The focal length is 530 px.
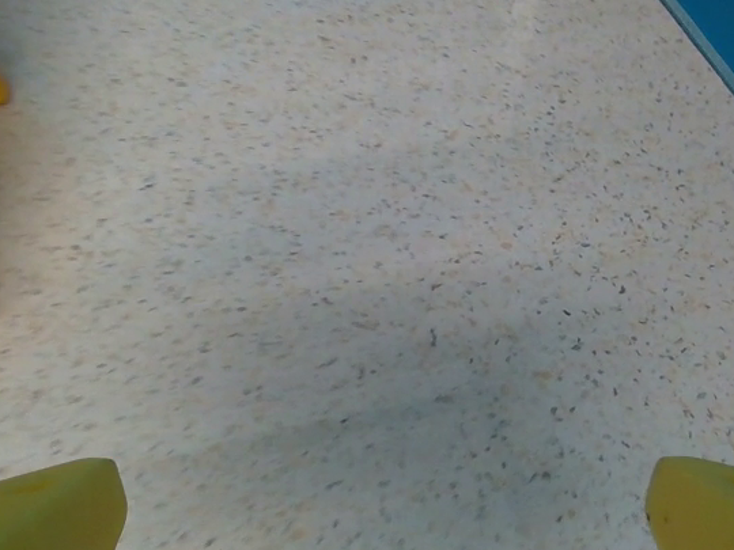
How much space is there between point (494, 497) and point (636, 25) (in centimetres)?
29.0

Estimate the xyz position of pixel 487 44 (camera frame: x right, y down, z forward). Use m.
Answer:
(0.070, -0.133, 0.308)

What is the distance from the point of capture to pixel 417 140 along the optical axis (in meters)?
0.270

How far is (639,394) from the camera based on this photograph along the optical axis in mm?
205

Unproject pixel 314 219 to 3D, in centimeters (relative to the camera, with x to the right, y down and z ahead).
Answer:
(-2.4, -2.5, 24.6)

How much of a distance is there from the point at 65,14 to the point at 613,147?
320 mm

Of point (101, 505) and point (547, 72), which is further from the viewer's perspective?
point (547, 72)

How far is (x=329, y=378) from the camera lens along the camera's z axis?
0.208 metres

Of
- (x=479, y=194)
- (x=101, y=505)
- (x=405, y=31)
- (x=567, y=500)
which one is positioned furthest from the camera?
(x=405, y=31)

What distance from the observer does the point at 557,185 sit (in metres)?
0.257

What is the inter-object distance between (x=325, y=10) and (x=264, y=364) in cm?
22.5

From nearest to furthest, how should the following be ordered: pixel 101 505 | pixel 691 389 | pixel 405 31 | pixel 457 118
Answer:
pixel 101 505
pixel 691 389
pixel 457 118
pixel 405 31

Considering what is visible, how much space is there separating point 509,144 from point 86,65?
234mm

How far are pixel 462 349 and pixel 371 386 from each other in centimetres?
4.0

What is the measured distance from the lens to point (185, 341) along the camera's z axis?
0.707 feet

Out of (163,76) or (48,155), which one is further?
(163,76)

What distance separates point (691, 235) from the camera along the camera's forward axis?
0.243 meters

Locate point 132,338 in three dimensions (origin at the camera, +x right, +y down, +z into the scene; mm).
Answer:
(-95, 26, 216)

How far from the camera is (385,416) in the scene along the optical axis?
20.1 cm

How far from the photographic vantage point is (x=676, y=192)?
255mm

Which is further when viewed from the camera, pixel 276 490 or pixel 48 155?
pixel 48 155

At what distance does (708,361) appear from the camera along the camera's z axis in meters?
0.212

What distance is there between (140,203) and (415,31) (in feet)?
0.602
